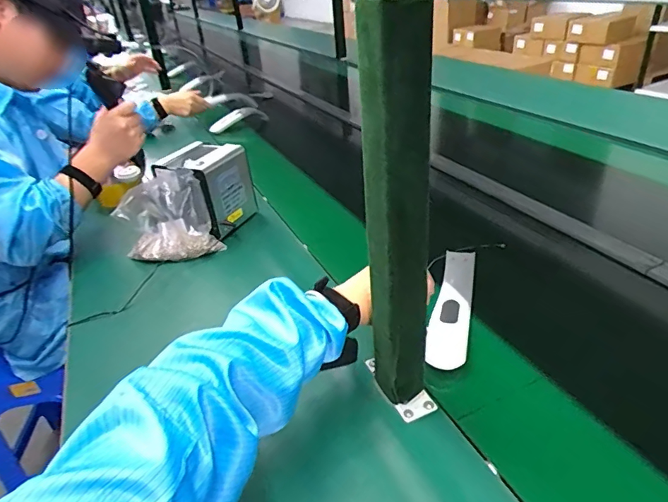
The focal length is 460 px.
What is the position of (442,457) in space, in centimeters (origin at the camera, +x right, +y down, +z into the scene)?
(10.8, 20.6, 46.0)

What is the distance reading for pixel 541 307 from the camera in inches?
26.10

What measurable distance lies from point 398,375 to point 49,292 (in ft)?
2.390

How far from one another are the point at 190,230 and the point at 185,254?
4.4 cm

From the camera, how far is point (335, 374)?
0.545m

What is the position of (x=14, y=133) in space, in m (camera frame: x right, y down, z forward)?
(-0.582, -0.214, 0.839)

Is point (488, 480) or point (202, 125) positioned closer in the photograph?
point (488, 480)

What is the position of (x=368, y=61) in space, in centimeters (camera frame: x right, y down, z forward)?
(2.6, -14.0, 34.1)

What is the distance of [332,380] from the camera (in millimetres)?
540

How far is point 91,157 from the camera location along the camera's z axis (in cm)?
83.3

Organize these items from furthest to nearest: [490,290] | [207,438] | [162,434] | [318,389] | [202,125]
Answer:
[202,125] > [490,290] > [318,389] > [207,438] > [162,434]

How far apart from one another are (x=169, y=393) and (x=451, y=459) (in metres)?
0.287

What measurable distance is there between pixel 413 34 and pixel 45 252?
79.6 centimetres

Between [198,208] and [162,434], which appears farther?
[198,208]

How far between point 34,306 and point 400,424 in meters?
0.764

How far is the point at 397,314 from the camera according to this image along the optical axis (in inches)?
17.73

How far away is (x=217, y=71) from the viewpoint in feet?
7.150

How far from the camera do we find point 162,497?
0.273 metres

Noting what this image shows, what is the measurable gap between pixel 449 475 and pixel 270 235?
513 millimetres

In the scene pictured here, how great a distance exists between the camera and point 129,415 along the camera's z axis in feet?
1.011

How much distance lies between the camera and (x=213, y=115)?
1.617m

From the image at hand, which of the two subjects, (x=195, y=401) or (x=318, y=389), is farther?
(x=318, y=389)

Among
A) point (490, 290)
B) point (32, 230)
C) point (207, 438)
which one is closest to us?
point (207, 438)
